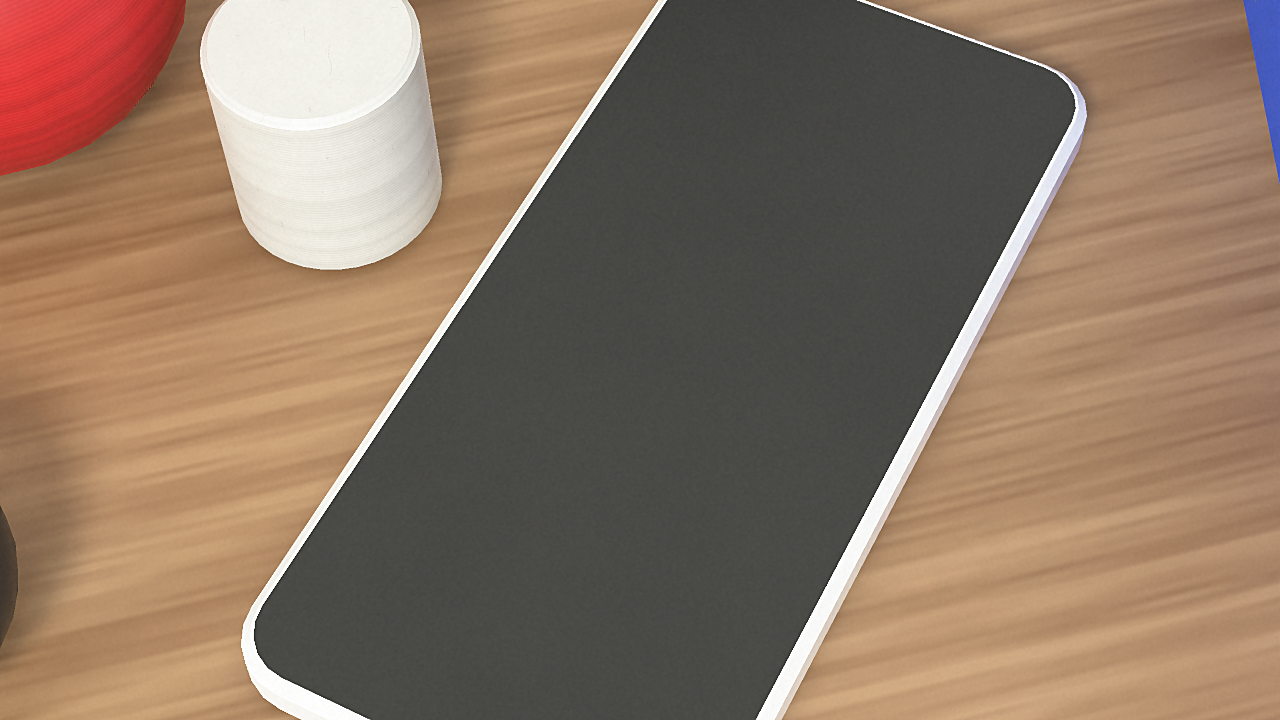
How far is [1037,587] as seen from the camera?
1.151 ft

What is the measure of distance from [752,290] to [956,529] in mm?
49

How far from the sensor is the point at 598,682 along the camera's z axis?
0.335 m

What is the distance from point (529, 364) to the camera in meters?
0.365

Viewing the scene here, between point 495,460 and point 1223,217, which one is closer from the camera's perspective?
point 495,460

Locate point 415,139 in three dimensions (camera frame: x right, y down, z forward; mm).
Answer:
(-35, -34, 371)

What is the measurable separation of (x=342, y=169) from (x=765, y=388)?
0.072 metres

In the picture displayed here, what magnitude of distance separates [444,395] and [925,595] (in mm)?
78

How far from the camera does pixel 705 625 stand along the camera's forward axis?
1.114 feet

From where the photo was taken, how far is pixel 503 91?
40.6 centimetres

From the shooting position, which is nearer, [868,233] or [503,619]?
[503,619]

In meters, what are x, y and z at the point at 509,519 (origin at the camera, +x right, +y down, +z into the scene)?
(-0.019, 0.023, 0.350)

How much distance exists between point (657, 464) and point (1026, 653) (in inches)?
2.36

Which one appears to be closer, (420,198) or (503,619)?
(503,619)

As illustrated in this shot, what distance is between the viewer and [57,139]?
37.4cm

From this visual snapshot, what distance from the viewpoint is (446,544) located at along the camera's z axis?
13.69 inches

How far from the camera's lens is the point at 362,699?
334 millimetres
